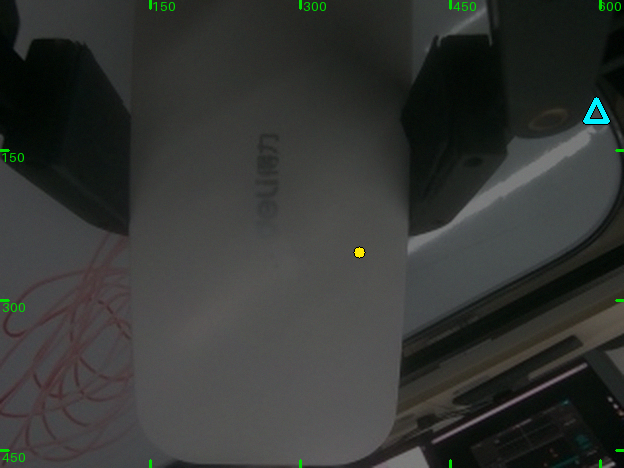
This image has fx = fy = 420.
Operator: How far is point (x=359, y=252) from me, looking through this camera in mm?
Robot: about 91 millimeters
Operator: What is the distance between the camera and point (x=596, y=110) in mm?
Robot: about 137 millimeters
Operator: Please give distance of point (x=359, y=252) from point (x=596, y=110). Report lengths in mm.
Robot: about 104 millimeters
